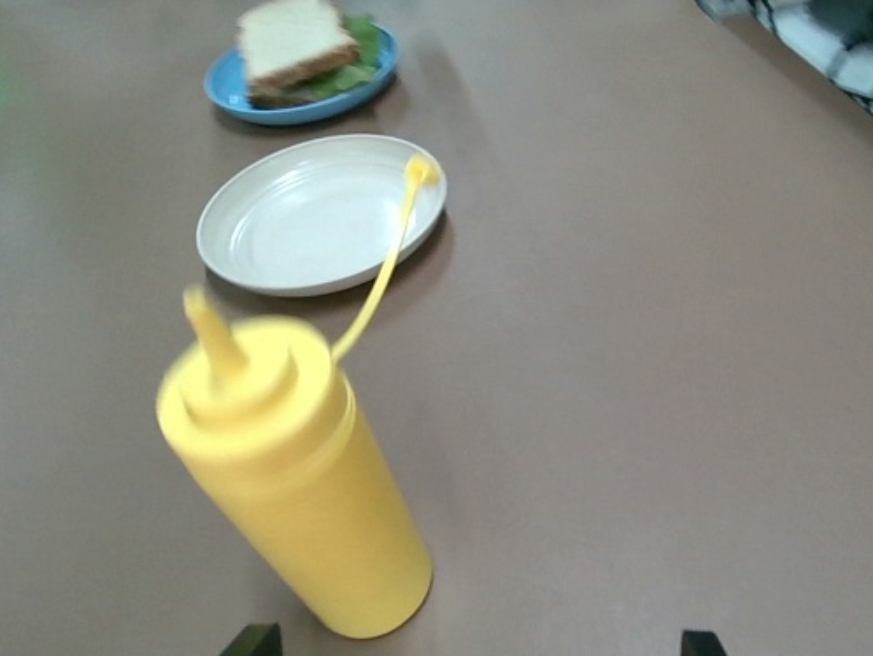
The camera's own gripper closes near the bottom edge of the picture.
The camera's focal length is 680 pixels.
- Tool tip moves 3.4 cm along its heading. Still short of the yellow bottle at (260, 416) afterwards?
A: No
B: Yes
- B
- Is the gripper pointing at the yellow bottle at (260, 416) tightly enough, meaning within 5 cm?
A: Yes
B: No
- B
